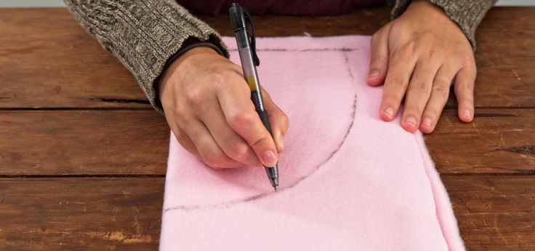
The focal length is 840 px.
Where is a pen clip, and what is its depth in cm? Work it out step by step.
Pixel: (251, 36)
Edges: (244, 8), (257, 65)
Span in pixels = sqrt((257 - 244)^2 + (65 - 8)^2) = 58 px
True span ≈ 4.2 cm
Depth = focal length * true span / span in pixels = 840 * 4.2 / 58 = 60.8 cm
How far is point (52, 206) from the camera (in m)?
0.559
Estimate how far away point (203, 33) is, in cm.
61.6
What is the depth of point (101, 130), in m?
0.622
